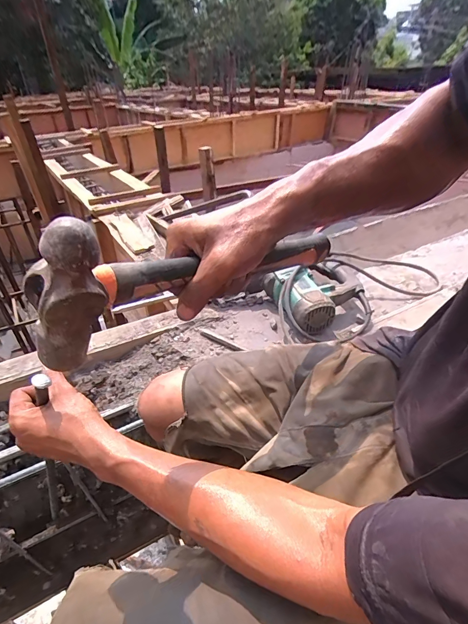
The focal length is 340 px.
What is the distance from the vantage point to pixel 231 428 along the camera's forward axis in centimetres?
43.1

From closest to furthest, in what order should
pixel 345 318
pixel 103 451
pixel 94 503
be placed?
1. pixel 103 451
2. pixel 94 503
3. pixel 345 318

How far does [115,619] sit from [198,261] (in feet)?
1.015

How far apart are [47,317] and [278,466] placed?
0.948 ft

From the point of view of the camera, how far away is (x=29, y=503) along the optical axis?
550 mm

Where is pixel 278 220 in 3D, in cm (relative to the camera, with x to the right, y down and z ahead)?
(3.7, -7.7, 31.7)

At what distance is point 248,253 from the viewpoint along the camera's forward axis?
0.299 m

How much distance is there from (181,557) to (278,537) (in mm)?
133

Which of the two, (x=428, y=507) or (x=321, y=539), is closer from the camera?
(x=428, y=507)

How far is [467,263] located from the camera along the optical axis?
98.9cm

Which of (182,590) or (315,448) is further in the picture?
(315,448)

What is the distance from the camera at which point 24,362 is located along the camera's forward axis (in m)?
0.614

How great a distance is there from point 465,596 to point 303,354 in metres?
0.336

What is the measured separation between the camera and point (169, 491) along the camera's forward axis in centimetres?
27.0

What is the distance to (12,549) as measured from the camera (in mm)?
505

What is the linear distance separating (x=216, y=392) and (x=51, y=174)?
2.173 m

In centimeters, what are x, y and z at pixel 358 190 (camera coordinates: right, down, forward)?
(11.7, -11.1, 35.8)

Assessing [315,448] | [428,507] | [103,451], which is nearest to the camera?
[428,507]

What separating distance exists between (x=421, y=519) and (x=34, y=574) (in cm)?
76.3

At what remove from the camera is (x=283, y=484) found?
0.273 metres

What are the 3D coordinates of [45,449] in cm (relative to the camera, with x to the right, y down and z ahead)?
(-19.8, 14.4, 31.9)

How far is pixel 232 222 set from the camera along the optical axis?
0.995 ft

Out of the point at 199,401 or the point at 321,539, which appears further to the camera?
the point at 199,401
